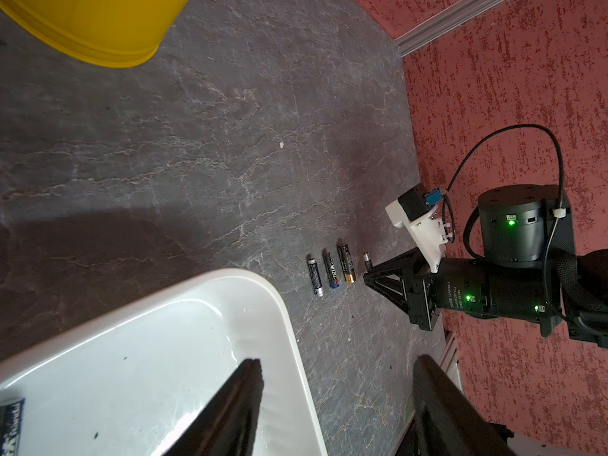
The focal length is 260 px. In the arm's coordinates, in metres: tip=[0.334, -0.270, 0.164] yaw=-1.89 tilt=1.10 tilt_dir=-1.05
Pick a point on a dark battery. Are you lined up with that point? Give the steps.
Dark battery: pixel (325, 255)
Where the gripper would land if lowered vertically: (166, 334)
Error right in the image ≈ 0.170 m
Error up in the image ≈ 0.070 m
Image right, in the arm's axes = (cos(yaw), sin(yaw)) = (cos(-1.89), sin(-1.89)) = (-0.314, -0.949)
Image up, in the arm's axes = (-sin(yaw), cos(yaw)) = (0.949, -0.314)
Move = error right · image right + error up · image up = 0.170 · (-0.314, -0.949) + 0.070 · (0.949, -0.314) = (0.013, -0.183) m
New position = tip + move = (0.334, -0.270) + (0.013, -0.183) = (0.347, -0.453) m
Distance to move = √(0.013² + (-0.183)²) = 0.183 m
Lined up (within 0.02 m)? 0.183 ≥ 0.02, so no
